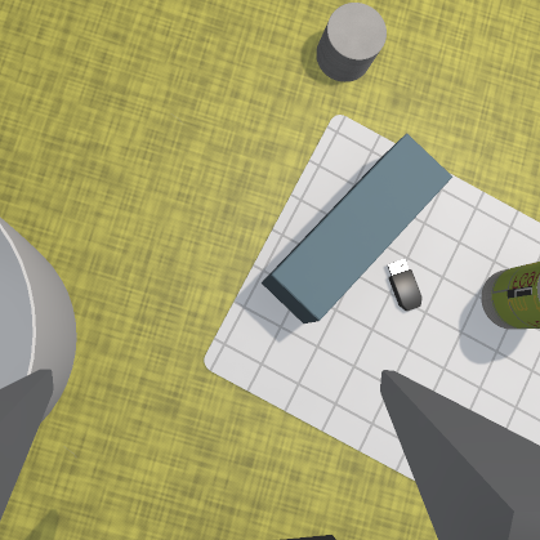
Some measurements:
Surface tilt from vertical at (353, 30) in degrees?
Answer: 90
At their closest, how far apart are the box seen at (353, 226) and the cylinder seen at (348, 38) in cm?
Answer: 6.6
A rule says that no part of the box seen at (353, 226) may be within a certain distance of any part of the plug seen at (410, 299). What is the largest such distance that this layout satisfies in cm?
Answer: 1.6
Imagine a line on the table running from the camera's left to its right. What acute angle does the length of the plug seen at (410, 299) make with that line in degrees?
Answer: 70
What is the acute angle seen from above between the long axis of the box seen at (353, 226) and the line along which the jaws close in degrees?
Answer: 46
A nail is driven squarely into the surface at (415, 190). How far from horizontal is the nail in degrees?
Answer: 90
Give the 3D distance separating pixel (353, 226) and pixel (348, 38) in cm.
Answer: 14.7
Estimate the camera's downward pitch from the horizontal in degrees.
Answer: 78
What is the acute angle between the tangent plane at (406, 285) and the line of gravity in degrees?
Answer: 90
